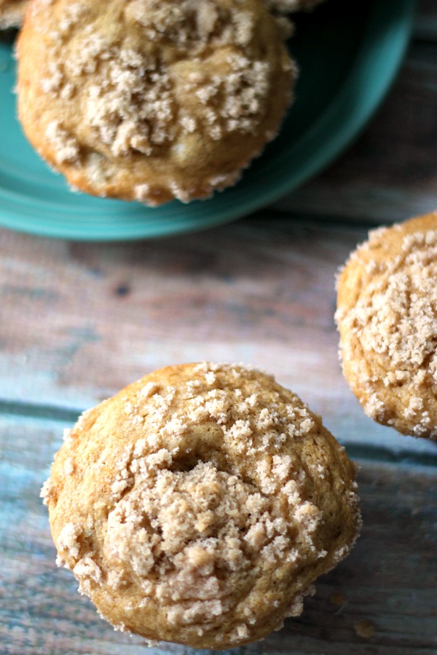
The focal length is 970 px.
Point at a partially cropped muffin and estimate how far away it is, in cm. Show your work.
Location: (202, 505)
Edge pixels: (51, 518), (355, 492)
Span in the image = √((355 - 51)² + (518 - 492)²) = 305 px
Physical span ≈ 7.5 cm
Distance = focal length × physical span / span in the image = 970 × 7.5 / 305 = 23.9 cm
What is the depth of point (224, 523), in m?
0.235
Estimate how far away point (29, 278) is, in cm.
31.4
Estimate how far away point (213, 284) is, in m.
0.311
